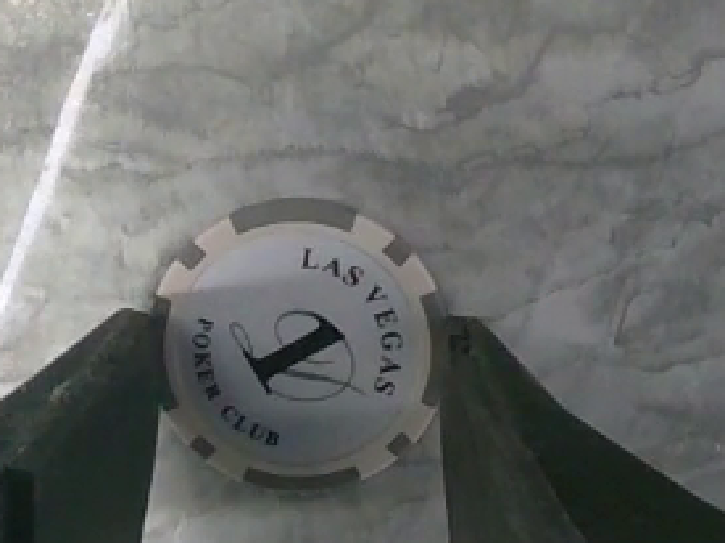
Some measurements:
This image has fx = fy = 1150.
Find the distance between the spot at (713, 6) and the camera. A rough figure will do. 14cm
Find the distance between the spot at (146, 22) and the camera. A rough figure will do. 14cm
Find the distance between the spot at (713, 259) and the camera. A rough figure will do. 15cm
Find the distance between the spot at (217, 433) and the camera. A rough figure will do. 16cm
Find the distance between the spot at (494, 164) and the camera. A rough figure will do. 15cm
